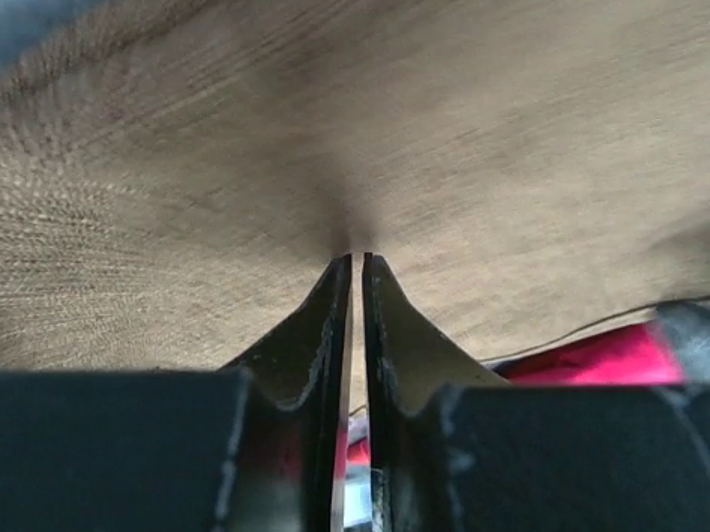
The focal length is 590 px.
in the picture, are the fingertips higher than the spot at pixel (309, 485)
yes
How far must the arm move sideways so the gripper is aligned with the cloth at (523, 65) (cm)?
3.1 centimeters right
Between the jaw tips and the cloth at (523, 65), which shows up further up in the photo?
the cloth at (523, 65)
